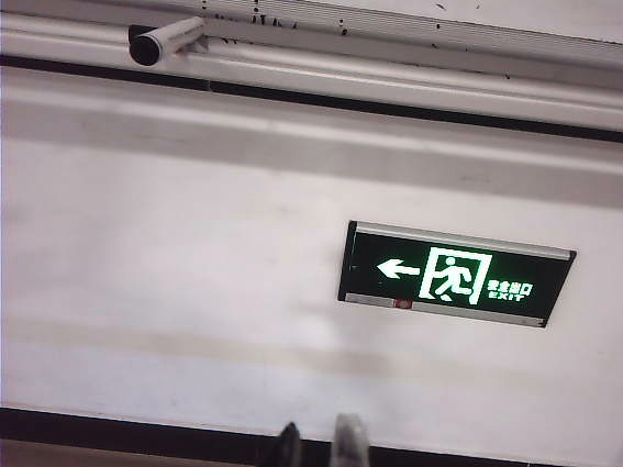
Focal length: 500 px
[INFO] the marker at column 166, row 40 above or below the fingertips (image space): above
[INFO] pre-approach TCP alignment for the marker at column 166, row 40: left: 0.11 meters, then up: 0.03 meters
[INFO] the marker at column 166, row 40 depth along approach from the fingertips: 0.26 meters
